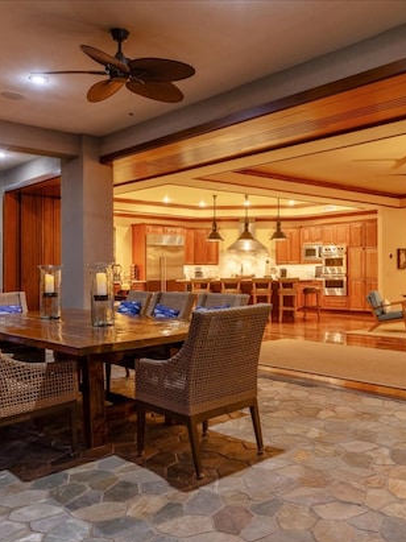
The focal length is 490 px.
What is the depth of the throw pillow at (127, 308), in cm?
483.2
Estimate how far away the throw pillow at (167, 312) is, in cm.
446.7
